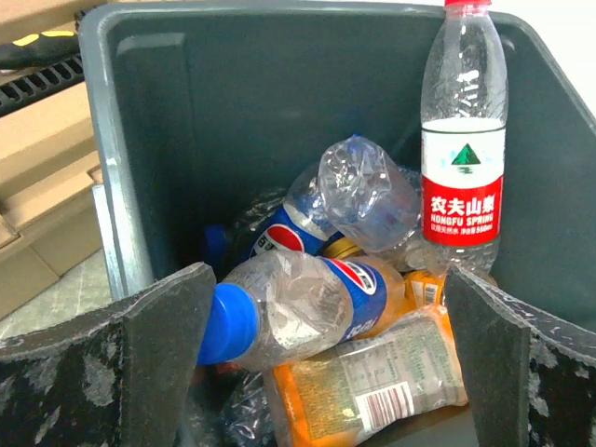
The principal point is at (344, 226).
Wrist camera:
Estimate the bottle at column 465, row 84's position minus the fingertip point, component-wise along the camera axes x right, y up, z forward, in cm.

(9.1, 11.7, 13.1)

